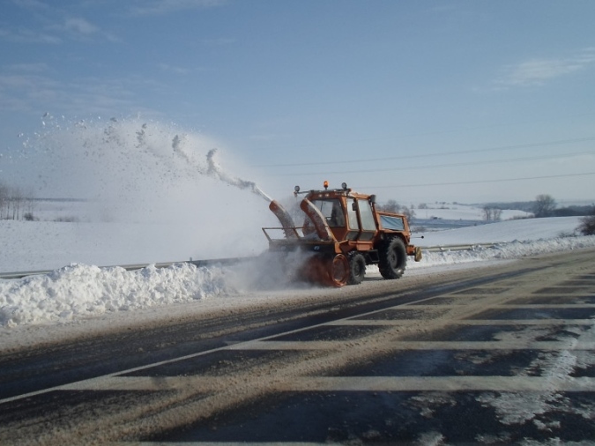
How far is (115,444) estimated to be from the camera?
13.0ft

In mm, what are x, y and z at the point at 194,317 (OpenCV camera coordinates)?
(-1887, 1734, 9498)

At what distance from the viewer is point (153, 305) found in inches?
432

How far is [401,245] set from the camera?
1698 centimetres

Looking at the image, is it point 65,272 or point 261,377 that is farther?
point 65,272

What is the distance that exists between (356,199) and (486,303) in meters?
4.79

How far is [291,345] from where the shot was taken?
24.1 feet

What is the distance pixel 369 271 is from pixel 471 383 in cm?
1357

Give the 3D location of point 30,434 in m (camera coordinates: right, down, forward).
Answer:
(-2.17, 1.72, 4.14)

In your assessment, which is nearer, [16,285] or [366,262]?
[16,285]

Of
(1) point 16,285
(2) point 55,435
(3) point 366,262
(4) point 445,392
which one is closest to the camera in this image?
(2) point 55,435

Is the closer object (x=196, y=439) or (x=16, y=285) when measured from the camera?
(x=196, y=439)

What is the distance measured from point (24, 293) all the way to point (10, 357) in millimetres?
3373

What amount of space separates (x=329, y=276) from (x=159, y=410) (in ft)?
30.8

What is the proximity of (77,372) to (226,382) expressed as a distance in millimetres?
1798

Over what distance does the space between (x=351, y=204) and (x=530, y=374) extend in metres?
9.06

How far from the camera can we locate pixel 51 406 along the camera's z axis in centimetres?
477

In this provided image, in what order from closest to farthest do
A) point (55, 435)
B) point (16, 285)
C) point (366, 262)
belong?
point (55, 435), point (16, 285), point (366, 262)

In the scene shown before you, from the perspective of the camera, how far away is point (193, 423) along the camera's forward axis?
444cm

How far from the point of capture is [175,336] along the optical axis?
786 cm

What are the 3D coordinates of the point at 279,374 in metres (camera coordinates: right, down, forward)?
(-0.20, 1.71, 5.93)

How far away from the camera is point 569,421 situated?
471 cm

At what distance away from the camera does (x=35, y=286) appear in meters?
9.92
